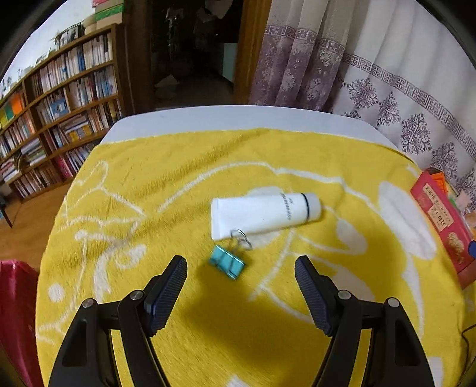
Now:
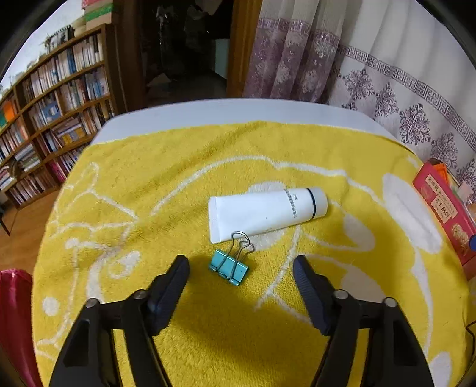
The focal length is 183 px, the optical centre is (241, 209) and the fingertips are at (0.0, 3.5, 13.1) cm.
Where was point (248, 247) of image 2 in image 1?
[245, 245]
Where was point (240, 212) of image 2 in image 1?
[239, 213]
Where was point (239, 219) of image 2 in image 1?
[238, 219]
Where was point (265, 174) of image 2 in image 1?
[264, 179]
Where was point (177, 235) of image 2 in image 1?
[181, 232]
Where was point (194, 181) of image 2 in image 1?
[199, 183]
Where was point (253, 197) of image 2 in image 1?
[252, 200]
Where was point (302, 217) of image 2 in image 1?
[296, 220]
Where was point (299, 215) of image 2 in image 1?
[293, 218]
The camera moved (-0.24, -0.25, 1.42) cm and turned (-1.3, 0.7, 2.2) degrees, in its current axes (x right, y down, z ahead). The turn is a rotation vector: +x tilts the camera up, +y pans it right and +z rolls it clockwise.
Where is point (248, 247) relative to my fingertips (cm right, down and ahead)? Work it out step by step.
Same point in image 1: (245, 245)
Lens distortion: small
Without the rotation = (245, 245) rotated by (1.3, -0.7, -2.2) degrees = (244, 241)
Disparity in y = 241 − 247 = -6 px, too small to triangulate
Depth by eye ≈ 13.8 cm
Right of the camera = (x − centre x) × depth / focal length = (248 − 241) × 13.8 / 183 = 0.5 cm
Down from the camera = (y − centre y) × depth / focal length = (247 − 209) × 13.8 / 183 = 2.9 cm
From the fingertips = (right, down, depth) − fingertips = (0.5, 2.9, 13.8) − (0.0, 3.5, 13.1) = (0.5, -0.6, 0.7) cm
Would the fingertips close on that exact spot? maybe
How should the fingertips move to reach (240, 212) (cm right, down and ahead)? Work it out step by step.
Same point in image 1: (239, 213)
Lens distortion: small
Without the rotation = (239, 213) rotated by (1.3, -0.7, -2.2) degrees = (237, 209)
Disparity in x = 237 − 240 = -3 px, too small to triangulate
Depth by eye ≈ 14.8 cm
Right of the camera = (x − centre x) × depth / focal length = (240 − 241) × 14.8 / 183 = -0.1 cm
Down from the camera = (y − centre y) × depth / focal length = (212 − 209) × 14.8 / 183 = 0.2 cm
From the fingertips = (right, down, depth) − fingertips = (-0.1, 0.2, 14.8) − (0.0, 3.5, 13.1) = (-0.1, -3.3, 1.7) cm
Would the fingertips close on that exact spot? no
